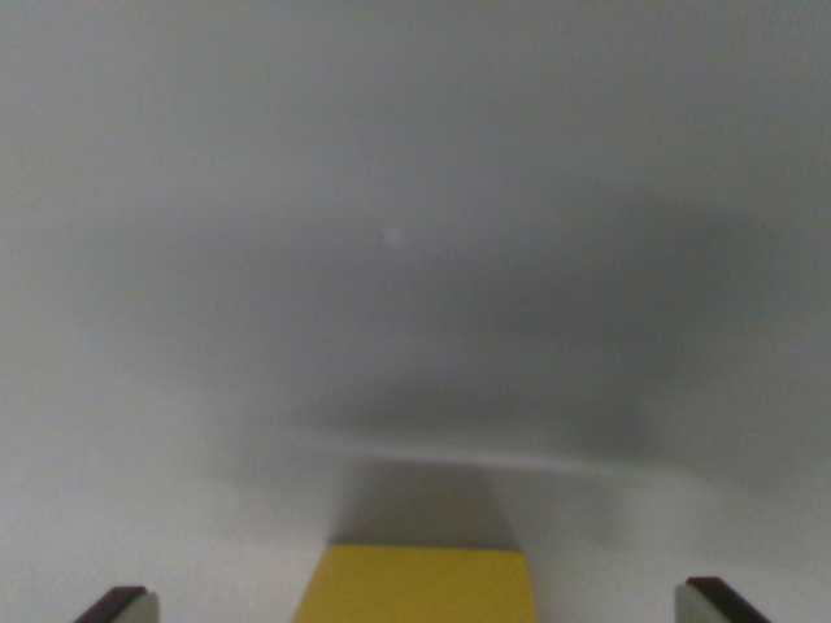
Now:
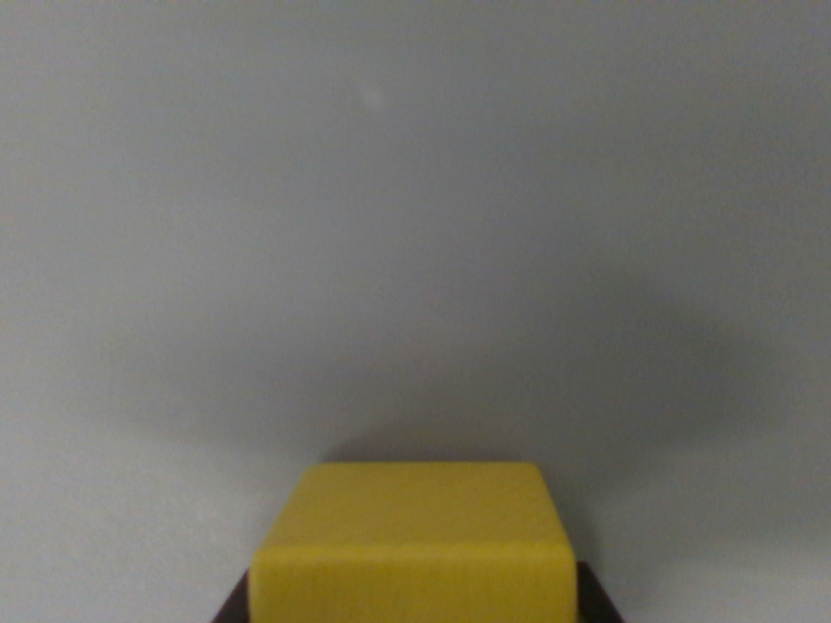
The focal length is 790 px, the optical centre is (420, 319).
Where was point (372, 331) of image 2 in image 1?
[389, 431]
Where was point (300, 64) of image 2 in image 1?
[333, 207]
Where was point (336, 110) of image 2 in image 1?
[363, 246]
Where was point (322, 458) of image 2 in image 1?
[346, 539]
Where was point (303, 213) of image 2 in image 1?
[333, 331]
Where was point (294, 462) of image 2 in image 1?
[321, 542]
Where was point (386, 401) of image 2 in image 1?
[401, 491]
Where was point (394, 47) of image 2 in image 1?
[412, 195]
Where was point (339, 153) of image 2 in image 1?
[364, 281]
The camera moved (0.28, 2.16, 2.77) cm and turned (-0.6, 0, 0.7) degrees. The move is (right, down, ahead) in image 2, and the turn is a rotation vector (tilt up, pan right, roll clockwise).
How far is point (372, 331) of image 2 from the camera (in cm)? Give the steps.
In image 1: (389, 431)
Lens distortion: small
Without the rotation = (389, 431) rotated by (0.6, 0, -0.7) degrees = (390, 423)
Parallax in y = 423 - 331 = 92 px
Pixels from centre = 423 - 319 = 104 px
Depth = (focal length · move down - pixels from centre · move ahead) / parallax = (790 · 2.16 - 104 · 2.77) / 92 = (1706.4 - 288.08) / 92 = 1418.32 / 92 = 15.4 cm
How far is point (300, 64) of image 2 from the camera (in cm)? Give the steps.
In image 1: (333, 207)
Lens distortion: small
Without the rotation = (333, 207) rotated by (0.6, 0, -0.7) degrees = (331, 200)
Parallax in y = 200 - 64 = 136 px
Pixels from centre = 200 - 319 = -119 px
Depth = (focal length · move down - pixels from centre · move ahead) / parallax = (790 · 2.16 - (-119) · 2.77) / 136 = (1706.4 - (-329.63)) / 136 = 2036.03 / 136 = 15.0 cm
